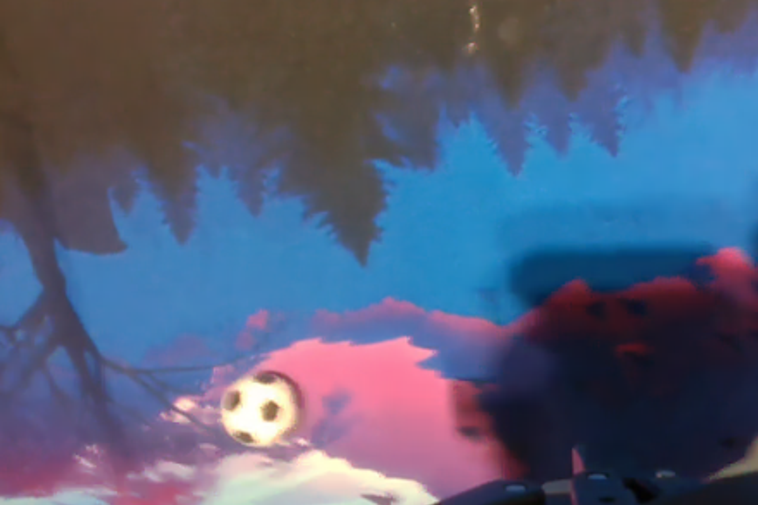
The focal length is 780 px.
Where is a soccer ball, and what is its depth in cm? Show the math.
Pixel: (260, 400)
Edge pixels: (256, 373), (268, 445)
Size in pixels = √((268 - 256)² + (445 - 373)²) = 73 px
True size ≈ 3.5 cm
Distance from the camera = focal length × true size / size in pixels = 780 × 3.5 / 73 = 37.4 cm
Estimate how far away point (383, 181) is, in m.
0.382
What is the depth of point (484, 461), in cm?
40.6
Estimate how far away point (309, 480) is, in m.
0.411
